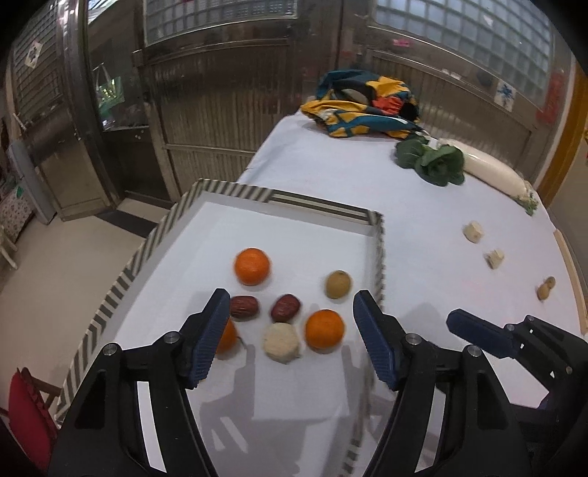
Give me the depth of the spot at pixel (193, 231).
roughly 9.9 in
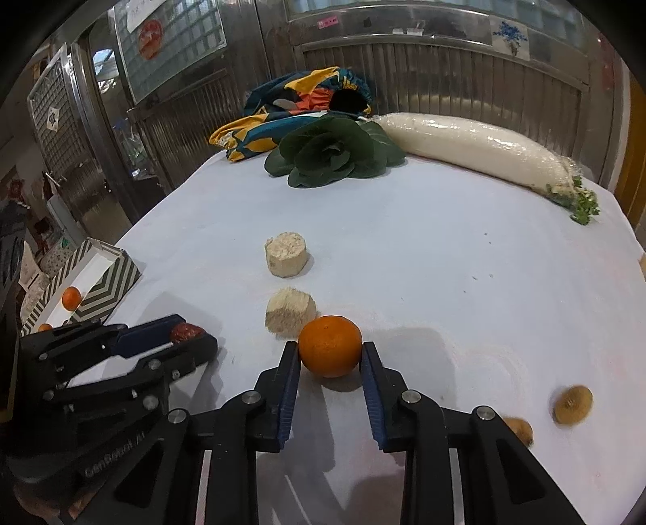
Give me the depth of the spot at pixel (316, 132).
roughly 9.6 in
